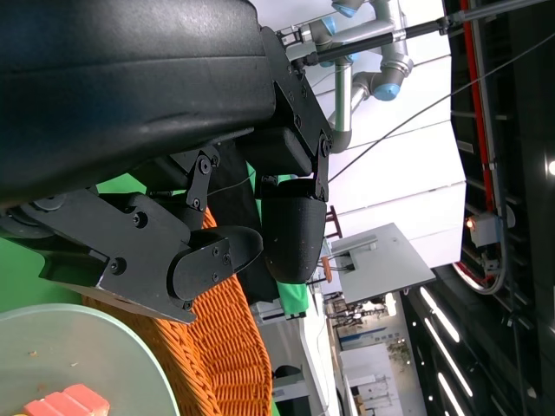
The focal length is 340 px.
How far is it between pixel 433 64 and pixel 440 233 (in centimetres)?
105.7

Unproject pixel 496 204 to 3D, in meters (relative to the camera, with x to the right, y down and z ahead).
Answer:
(2.371, -0.053, 3.726)

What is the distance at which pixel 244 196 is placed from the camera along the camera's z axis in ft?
3.03

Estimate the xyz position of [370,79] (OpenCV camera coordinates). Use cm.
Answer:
(41.7, -62.2, 161.2)

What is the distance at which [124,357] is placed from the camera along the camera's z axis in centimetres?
20.9

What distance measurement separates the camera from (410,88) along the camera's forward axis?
1.84m

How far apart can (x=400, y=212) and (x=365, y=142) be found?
480 millimetres

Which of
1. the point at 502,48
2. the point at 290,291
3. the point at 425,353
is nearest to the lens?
the point at 290,291

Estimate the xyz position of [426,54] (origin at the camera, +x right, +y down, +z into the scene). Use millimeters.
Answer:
(746, -811, 1752)

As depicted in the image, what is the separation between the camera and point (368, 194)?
6.632ft

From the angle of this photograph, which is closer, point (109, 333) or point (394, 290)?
point (109, 333)

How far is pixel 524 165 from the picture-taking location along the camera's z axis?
3229 millimetres

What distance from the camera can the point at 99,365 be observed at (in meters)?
0.21

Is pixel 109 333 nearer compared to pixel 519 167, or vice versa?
pixel 109 333

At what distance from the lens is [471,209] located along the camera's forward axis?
13.629ft

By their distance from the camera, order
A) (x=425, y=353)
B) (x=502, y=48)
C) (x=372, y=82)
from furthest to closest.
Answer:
(x=425, y=353)
(x=502, y=48)
(x=372, y=82)

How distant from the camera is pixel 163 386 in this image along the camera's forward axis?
219mm

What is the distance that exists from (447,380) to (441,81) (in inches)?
181.29

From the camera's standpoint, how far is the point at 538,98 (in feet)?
9.32

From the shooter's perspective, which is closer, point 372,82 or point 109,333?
point 109,333

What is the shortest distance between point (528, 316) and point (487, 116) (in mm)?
2520

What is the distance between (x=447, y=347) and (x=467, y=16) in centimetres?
507.2

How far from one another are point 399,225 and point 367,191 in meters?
0.33
